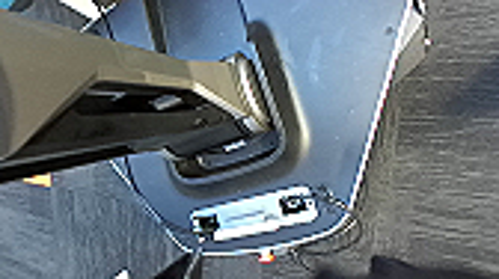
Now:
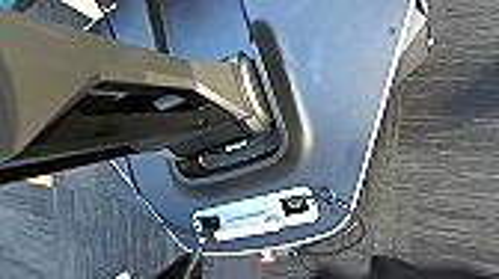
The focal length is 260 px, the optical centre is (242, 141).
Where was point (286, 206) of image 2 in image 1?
[283, 206]
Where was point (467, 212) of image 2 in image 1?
[467, 212]
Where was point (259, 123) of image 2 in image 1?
[257, 122]
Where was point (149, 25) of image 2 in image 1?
[147, 25]
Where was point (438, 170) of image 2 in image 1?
[436, 170]
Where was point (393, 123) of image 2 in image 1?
[391, 123]
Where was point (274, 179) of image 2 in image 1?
[271, 179]
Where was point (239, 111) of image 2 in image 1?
[236, 111]
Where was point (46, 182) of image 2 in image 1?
[44, 182]
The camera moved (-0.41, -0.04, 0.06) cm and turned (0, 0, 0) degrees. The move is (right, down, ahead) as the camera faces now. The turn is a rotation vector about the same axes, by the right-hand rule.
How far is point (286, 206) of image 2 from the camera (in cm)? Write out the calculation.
Match in image 1: (283, 206)
Lens distortion: small
With the camera's turn undone = (283, 206) rotated by (0, 0, 0) degrees = (283, 206)
Disparity in x = 283 - 286 = -3 px, too small to triangulate
Depth: about 42.4 cm
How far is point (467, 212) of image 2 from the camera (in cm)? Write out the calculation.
Match in image 1: (467, 212)
Lens distortion: small
With the camera's turn undone = (467, 212) rotated by (0, 0, 0) degrees = (467, 212)
Disparity in x = 467 - 467 = 0 px, too small to triangulate
Depth: about 56.4 cm
